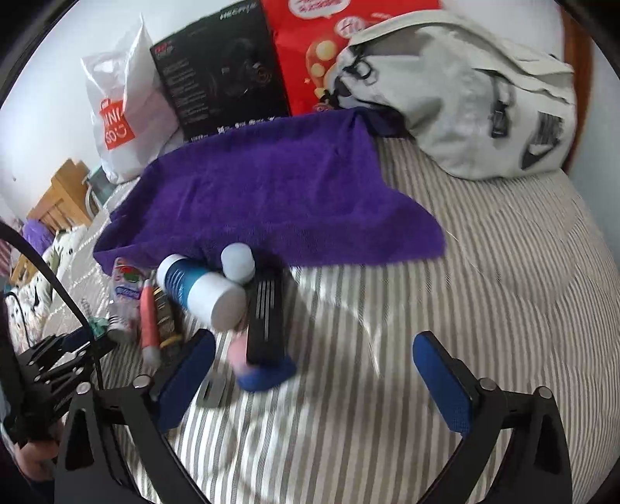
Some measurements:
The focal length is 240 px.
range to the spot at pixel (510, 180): 203mm
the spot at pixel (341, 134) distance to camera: 260mm
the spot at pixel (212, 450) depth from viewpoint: 110mm
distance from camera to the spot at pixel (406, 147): 257mm
